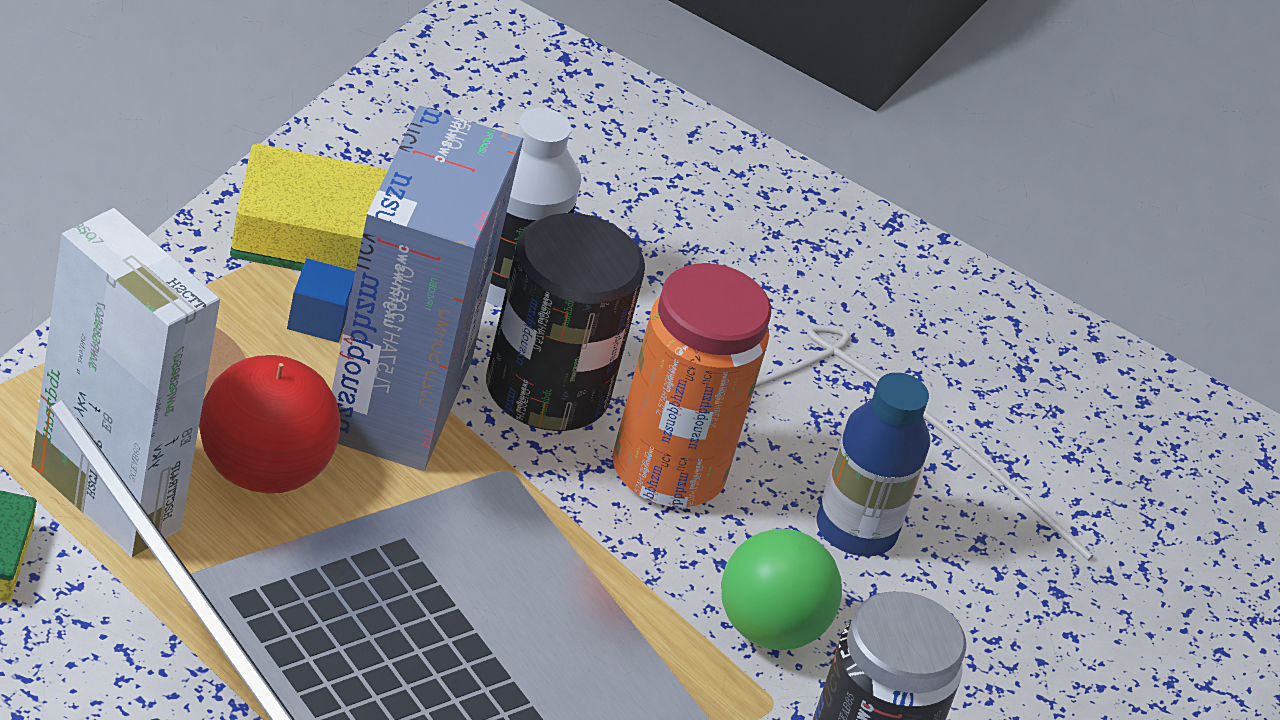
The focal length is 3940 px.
the ball at <781, 589> z distance from camera	214 centimetres
the jar at <692, 385> camera depth	217 centimetres
point <151, 493> or point <95, 90> in front	point <151, 493>
